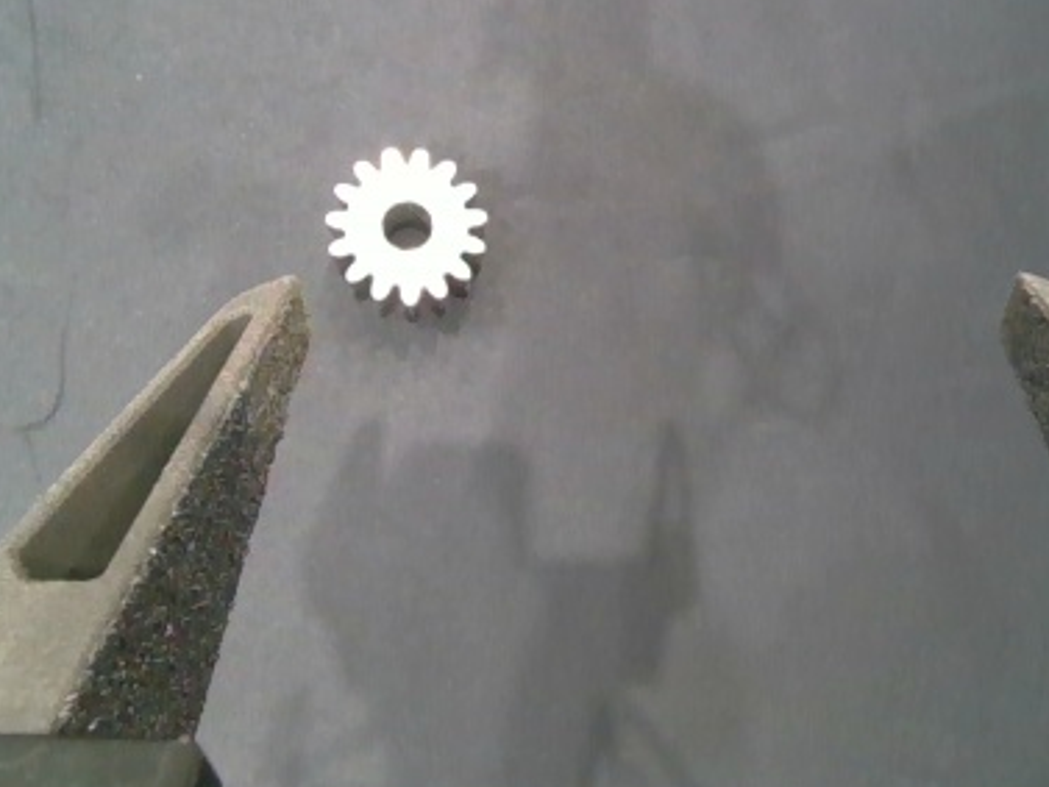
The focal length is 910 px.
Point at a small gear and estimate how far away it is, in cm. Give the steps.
Position in the image: (407, 221)
Edges: (340, 198), (474, 259)
Span in pixels = √((474 − 340)² + (259 − 198)²) = 147 px
Actual span ≈ 4.7 cm
Distance = focal length × actual span ÷ span in pixels = 910 × 4.7 ÷ 147 = 29.1 cm
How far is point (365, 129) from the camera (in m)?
0.323
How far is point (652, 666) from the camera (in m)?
0.318
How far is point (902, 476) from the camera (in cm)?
33.8
